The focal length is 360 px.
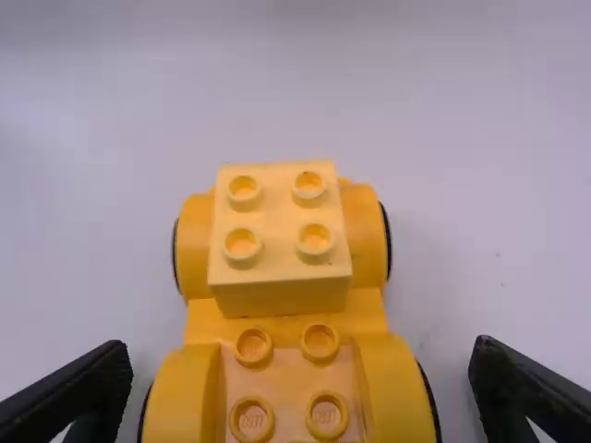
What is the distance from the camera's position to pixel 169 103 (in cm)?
18.5

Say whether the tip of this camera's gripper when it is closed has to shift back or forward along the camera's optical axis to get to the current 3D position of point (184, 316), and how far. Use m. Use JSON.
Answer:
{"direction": "forward", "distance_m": 0.021}

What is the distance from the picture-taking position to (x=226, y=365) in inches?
3.38

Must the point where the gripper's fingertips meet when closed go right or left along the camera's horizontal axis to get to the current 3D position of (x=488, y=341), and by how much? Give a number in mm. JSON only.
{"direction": "right", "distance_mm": 46}

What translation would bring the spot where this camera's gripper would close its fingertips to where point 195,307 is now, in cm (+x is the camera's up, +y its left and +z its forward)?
(1.3, 2.7, 0.1)

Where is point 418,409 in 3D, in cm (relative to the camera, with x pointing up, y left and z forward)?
(-3.6, -2.4, 7.0)

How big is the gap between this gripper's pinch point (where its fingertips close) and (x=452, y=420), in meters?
0.04

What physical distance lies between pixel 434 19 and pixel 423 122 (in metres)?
0.11

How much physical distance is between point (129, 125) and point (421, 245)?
0.477 ft

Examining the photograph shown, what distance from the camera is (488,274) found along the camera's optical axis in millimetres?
121

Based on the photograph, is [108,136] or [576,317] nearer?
[576,317]

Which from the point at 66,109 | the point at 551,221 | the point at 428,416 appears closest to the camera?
the point at 428,416

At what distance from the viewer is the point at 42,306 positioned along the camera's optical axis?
0.12m

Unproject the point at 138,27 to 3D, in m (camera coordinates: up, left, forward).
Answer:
(0.131, 0.105, 0.237)

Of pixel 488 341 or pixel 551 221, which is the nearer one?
pixel 488 341

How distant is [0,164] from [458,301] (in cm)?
19.9

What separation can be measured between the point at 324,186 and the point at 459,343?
63 mm

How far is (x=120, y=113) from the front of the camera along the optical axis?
0.597 ft

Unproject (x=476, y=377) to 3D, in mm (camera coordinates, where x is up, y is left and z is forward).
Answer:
(-38, -46, 91)

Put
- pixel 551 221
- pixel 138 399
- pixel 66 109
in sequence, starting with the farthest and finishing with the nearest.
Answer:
pixel 66 109 > pixel 551 221 > pixel 138 399

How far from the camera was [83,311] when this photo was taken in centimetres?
11.9

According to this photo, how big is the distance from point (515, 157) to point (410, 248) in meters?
0.07

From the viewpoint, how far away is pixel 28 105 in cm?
18.9

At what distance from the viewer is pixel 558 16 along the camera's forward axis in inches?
8.84

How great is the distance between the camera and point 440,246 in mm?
128

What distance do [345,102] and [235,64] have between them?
0.235 feet

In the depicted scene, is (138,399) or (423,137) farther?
(423,137)
